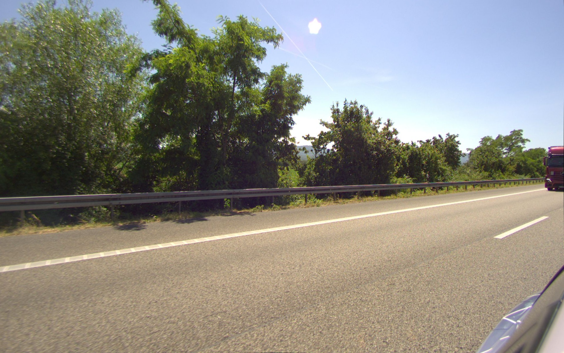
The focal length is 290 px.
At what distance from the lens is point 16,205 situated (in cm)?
702

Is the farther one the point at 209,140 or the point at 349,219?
the point at 209,140

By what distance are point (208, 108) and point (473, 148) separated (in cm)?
6431

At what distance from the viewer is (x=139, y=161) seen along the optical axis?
13.2 m

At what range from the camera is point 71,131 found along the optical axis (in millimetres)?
10836

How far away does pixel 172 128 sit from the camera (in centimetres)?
1165

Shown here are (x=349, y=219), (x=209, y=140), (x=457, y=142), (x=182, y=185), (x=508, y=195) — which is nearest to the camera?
(x=349, y=219)

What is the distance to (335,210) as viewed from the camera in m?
10.9

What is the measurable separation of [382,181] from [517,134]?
2203 inches

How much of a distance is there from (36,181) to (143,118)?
13.8 ft

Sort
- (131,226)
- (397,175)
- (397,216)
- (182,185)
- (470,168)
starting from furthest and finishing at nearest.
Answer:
(470,168) → (397,175) → (182,185) → (397,216) → (131,226)

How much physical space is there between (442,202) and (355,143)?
6812 mm

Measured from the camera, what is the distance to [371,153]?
66.7 feet

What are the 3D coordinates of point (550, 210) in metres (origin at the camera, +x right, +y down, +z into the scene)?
(10.85, 1.43, 11.64)

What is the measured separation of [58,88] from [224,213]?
703cm

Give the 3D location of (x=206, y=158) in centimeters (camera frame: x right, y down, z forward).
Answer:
(-317, -60, 1294)

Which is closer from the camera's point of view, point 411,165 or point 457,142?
point 411,165

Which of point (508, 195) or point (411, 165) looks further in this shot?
point (411, 165)

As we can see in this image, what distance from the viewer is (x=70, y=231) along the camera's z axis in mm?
6875

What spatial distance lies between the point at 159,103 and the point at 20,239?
7.00 meters

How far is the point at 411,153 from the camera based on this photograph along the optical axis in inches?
1054

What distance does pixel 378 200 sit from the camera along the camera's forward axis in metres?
15.1

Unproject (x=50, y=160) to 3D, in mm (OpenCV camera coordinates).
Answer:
(-7994, -431, 10242)
